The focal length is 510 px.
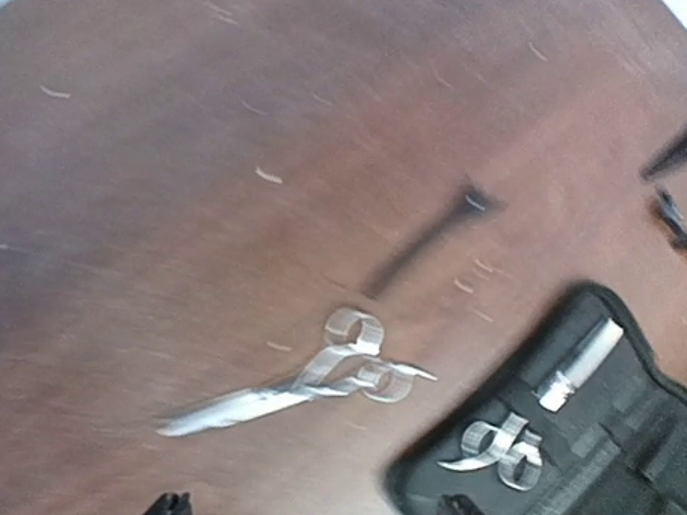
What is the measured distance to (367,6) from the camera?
391 millimetres

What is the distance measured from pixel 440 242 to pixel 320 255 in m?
0.084

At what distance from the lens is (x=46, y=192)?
1.023 ft

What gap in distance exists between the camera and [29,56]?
1.098 feet

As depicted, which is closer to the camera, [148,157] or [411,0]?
[148,157]

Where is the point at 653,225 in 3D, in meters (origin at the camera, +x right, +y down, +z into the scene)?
(0.269, -0.027, 0.386)

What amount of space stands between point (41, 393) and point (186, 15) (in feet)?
0.998

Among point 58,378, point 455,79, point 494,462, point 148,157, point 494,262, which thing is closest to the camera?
point 58,378

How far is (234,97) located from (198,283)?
0.139 m

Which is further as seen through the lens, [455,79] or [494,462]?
[455,79]

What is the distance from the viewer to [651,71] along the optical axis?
43.4 centimetres

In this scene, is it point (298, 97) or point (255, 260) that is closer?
point (255, 260)

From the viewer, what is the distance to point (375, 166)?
1.163 ft

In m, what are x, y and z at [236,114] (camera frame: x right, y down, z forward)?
(-0.076, -0.103, 0.348)

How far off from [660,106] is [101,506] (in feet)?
1.903

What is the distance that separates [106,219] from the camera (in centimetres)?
31.5

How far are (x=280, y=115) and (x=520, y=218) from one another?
0.629ft

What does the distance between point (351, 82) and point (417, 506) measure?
0.303m

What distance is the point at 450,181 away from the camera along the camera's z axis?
0.361 metres

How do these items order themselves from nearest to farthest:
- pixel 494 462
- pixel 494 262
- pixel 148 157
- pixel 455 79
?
pixel 494 462 → pixel 148 157 → pixel 494 262 → pixel 455 79

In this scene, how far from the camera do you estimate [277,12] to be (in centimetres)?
37.6

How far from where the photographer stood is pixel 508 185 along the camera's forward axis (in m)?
0.369

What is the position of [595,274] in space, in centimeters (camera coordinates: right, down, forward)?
(19.7, 1.3, 36.4)
